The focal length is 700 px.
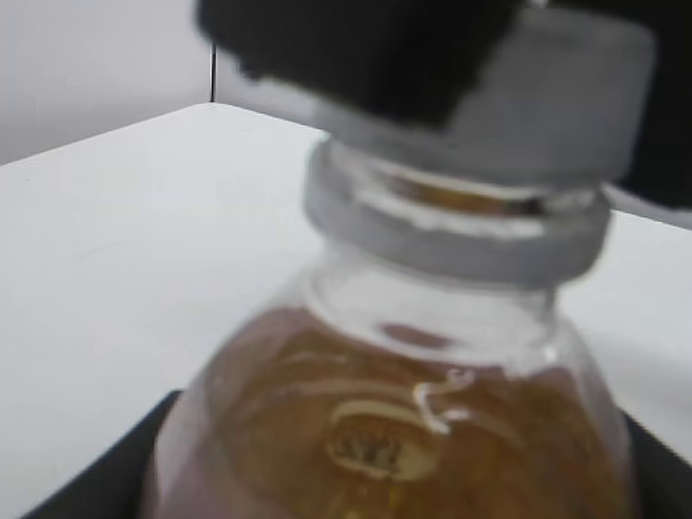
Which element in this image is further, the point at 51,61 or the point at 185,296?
the point at 51,61

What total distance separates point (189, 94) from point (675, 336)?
48.0 cm

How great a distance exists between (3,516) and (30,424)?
43 mm

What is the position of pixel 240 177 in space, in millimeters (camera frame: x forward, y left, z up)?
(510, 77, 60)

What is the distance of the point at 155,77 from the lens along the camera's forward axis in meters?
0.622

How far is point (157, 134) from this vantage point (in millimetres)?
547

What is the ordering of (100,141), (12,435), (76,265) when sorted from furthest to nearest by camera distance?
1. (100,141)
2. (76,265)
3. (12,435)

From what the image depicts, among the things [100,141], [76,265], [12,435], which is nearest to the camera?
[12,435]

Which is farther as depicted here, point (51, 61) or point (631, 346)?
point (51, 61)

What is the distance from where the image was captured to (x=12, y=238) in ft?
1.254

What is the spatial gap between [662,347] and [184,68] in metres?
0.478

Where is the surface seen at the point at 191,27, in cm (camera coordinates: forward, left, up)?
(63.5, 14.0, 21.0)

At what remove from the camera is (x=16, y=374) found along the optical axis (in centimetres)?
29.6

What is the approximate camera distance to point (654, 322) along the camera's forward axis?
39.5 cm

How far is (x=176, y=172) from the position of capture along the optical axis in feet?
1.625

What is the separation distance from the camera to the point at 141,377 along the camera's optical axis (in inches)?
12.13

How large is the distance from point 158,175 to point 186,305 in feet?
0.512

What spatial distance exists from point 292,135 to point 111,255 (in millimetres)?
255

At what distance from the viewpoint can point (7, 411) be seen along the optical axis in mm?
278

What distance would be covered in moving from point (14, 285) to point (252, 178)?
0.657 feet

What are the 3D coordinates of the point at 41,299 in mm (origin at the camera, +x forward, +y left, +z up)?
(343, 145, -19)

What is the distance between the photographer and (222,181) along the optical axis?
1.629 ft
